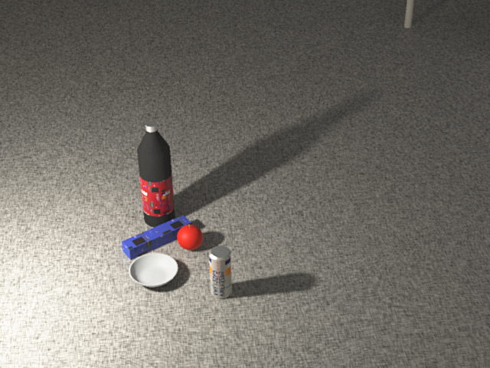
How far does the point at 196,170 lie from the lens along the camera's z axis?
2.497m

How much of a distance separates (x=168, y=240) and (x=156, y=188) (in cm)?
14.6

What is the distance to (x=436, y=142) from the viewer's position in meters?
2.610

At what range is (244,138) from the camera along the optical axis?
2644 mm

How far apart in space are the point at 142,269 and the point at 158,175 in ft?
0.827

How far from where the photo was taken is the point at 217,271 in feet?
6.503

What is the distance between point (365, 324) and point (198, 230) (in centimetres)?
51.1

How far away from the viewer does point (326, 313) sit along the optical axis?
199.2 cm

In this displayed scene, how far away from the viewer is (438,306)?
2.008 meters

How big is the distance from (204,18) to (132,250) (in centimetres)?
154.1

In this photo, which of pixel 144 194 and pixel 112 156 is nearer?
pixel 144 194

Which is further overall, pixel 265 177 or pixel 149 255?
pixel 265 177

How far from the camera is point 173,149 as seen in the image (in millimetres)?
2596

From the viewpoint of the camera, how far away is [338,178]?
2.456m

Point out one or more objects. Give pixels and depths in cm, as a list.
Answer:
- bowl (153, 269): 212.3 cm
- bottle (155, 177): 217.1 cm

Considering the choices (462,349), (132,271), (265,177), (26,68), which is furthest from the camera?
(26,68)

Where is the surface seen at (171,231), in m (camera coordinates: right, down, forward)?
(-0.198, 0.127, 2.200)

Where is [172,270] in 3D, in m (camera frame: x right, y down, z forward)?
(-0.187, 0.223, 2.104)
